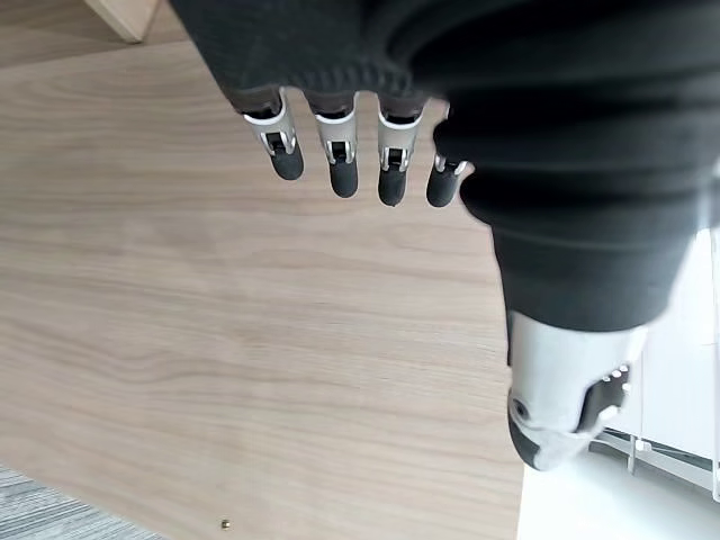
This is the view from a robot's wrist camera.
### Calculate the distance from the spot at pixel column 48, row 438 to the spot at pixel column 629, row 313.
A) 48.0 centimeters B) 88.5 centimeters C) 301.0 centimeters D) 163.2 centimeters
A)

### distance from camera to the spot at pixel column 379, row 419?
A) 93.4 centimeters B) 49.5 centimeters C) 26.2 centimeters
C)

### How much is the distance from the spot at pixel column 315, row 394 to the spot at pixel column 379, row 419?
A) 5.4 centimeters B) 2.5 centimeters
A)

### Which lies at a shorter distance from the camera: the spot at pixel column 629, row 313 or the spot at pixel column 362, row 263?
A) the spot at pixel column 629, row 313 B) the spot at pixel column 362, row 263
A)

### Tell me how far into the scene the spot at pixel column 152, row 70 sits, measured from the camera.
A) 69.1 centimeters B) 33.7 centimeters
B)

### The spot at pixel column 315, row 394 is how far from the camera?
A) 11.0 centimeters B) 43.8 centimeters C) 27.6 centimeters D) 17.4 centimeters
C)

### For this image, determine the depth of the spot at pixel column 207, row 231.
A) 6.2 centimeters B) 18.1 centimeters C) 31.1 centimeters D) 10.6 centimeters
C)

### Where along the depth axis is the spot at pixel column 48, row 438, counting from the camera?
A) 34.5 centimeters B) 9.3 centimeters C) 17.9 centimeters
A)

